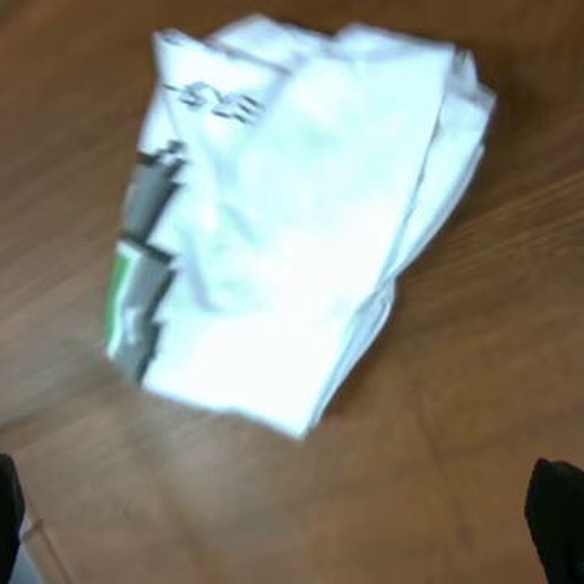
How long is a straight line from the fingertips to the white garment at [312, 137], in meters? around 0.17 meters
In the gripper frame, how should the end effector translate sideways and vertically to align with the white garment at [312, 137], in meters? 0.01 meters right, then 0.04 meters up
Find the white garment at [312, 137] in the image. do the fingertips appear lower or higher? lower
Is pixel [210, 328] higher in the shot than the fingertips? yes
